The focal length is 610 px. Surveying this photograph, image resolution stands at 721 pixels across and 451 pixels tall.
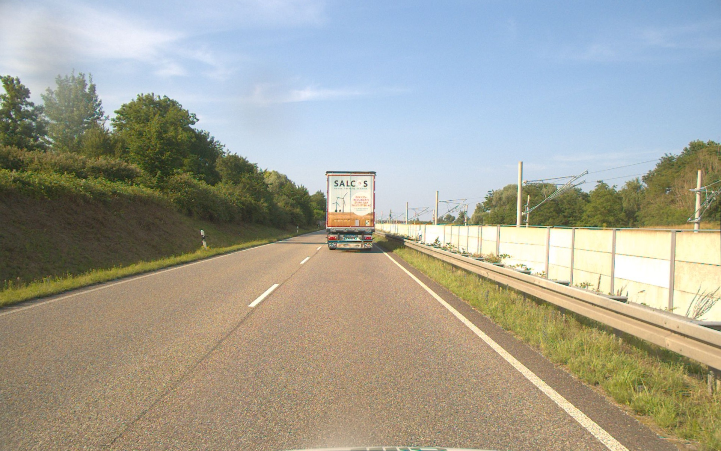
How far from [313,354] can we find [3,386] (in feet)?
10.1

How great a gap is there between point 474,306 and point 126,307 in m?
6.19

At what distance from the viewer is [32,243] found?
18.5 metres

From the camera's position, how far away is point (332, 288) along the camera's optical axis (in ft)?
46.1

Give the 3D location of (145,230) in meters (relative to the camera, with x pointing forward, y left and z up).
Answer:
(29.91, 10.89, -0.41)

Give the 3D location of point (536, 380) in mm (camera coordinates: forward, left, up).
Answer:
(5955, -1666, -1482)

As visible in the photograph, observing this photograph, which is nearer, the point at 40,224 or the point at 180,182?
the point at 40,224

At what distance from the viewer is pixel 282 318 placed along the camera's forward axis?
9701mm

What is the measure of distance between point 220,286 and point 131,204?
20970mm

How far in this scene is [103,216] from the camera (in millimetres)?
26691

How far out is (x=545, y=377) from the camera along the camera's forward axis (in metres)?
6.11

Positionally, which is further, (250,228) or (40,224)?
(250,228)

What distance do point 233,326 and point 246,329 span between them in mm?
290

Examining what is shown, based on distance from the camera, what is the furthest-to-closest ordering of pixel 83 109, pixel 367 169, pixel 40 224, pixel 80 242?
pixel 83 109 > pixel 367 169 > pixel 80 242 > pixel 40 224

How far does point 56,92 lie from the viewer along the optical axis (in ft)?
228

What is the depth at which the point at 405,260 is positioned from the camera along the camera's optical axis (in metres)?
24.8

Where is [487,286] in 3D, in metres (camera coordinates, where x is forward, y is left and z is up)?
(12.41, -2.48, -1.26)

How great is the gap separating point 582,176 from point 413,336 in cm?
3668

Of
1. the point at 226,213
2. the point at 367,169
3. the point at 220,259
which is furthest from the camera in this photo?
the point at 226,213

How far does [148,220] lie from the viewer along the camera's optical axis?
3154 centimetres

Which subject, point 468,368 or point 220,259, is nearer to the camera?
point 468,368

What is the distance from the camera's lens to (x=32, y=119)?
174 ft

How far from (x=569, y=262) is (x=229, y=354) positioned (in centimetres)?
2862
